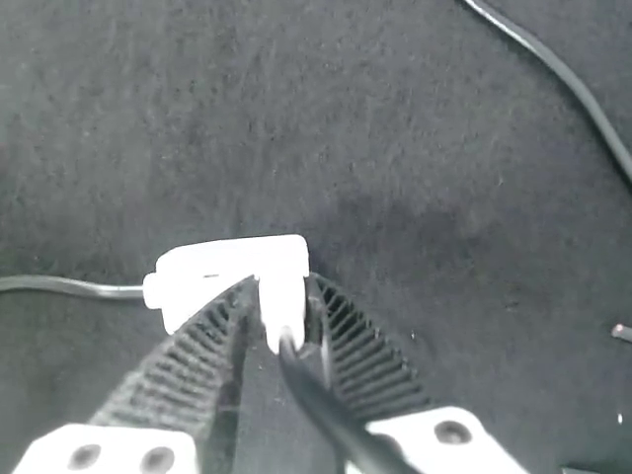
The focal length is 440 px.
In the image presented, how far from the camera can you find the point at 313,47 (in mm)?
148

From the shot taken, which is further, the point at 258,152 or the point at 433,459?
the point at 258,152

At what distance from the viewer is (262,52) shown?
0.15 metres

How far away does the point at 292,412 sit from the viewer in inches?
6.57

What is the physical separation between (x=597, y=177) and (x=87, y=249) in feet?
0.59

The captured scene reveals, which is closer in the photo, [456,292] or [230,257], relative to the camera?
[230,257]

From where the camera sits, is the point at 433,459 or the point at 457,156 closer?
the point at 433,459

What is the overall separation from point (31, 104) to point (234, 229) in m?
0.08

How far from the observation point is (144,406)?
0.08 m

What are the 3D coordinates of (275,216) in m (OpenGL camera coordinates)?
(-0.018, 0.007, -0.156)

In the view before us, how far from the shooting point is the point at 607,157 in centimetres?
14.9

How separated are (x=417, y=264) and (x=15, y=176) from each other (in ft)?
0.48

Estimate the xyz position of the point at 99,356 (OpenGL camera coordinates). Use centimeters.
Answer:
(-8.5, -4.5, -16.7)

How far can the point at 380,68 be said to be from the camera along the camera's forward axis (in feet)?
0.48

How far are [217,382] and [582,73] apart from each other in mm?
145

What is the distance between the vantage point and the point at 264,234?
0.16 metres

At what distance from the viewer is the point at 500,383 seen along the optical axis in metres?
0.16

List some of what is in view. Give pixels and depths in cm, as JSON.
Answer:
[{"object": "plug", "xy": [232, 272], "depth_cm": 13.2}]
